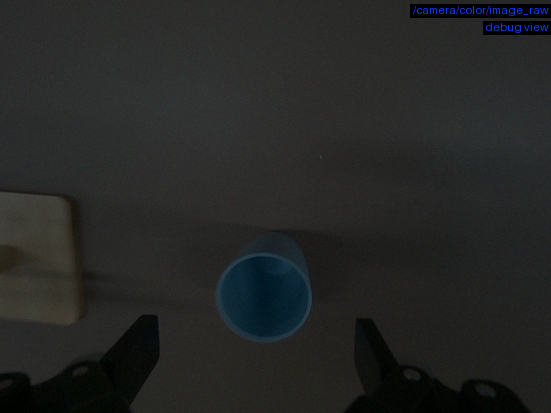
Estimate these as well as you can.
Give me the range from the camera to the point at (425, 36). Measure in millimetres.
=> 314
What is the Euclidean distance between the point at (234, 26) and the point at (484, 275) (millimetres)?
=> 371
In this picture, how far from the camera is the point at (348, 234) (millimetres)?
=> 364
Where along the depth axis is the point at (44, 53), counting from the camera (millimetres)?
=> 344
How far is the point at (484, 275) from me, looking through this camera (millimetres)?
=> 363
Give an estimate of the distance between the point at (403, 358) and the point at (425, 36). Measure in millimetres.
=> 350
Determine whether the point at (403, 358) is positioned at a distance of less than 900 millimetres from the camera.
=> yes
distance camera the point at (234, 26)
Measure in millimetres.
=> 324
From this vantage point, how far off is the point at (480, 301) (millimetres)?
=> 370
